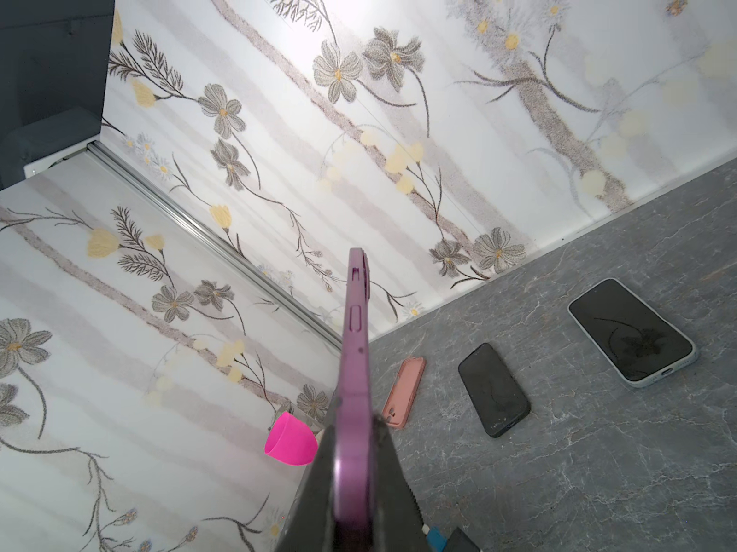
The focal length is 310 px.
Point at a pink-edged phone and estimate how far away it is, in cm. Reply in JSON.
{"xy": [403, 392], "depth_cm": 68.0}
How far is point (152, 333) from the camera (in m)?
0.780
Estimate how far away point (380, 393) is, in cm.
74.7
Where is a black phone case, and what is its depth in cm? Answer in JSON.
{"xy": [495, 426], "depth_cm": 44.9}
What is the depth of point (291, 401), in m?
0.914
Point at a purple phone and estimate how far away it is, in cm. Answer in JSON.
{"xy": [354, 493], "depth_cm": 6.4}
